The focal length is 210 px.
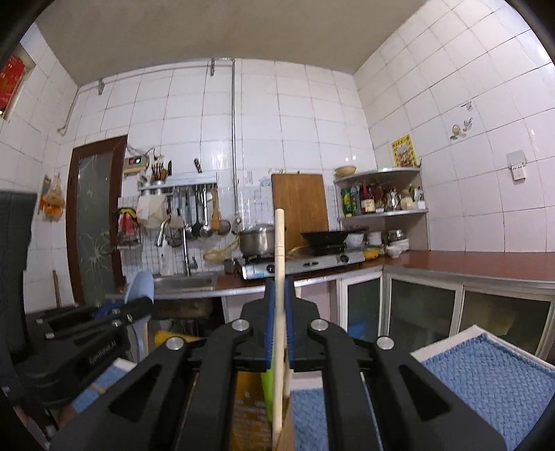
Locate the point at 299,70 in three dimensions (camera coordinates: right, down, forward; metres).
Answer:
(0.218, -1.634, 1.766)

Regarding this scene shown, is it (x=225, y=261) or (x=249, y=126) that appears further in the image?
(x=249, y=126)

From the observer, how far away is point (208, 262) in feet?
4.65

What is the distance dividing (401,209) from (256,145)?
123.2 centimetres

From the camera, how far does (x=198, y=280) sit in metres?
1.16

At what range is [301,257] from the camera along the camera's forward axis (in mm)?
1188

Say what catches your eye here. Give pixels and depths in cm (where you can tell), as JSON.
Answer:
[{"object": "red-brown counter", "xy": [485, 265]}, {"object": "holder", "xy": [242, 399], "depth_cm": 13.7}]

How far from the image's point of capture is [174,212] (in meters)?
1.40

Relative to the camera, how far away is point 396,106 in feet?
4.85

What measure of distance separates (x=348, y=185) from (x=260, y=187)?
738mm

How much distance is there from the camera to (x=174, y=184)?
4.431ft

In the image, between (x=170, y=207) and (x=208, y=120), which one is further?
(x=208, y=120)

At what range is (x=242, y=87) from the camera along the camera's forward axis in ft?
5.24

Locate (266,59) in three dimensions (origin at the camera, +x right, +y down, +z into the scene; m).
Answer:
(-0.121, -1.714, 1.674)

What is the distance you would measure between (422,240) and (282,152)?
52.66 inches

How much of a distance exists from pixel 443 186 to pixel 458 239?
398mm

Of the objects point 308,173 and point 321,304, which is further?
point 308,173

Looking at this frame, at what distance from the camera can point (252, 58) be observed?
5.379 feet
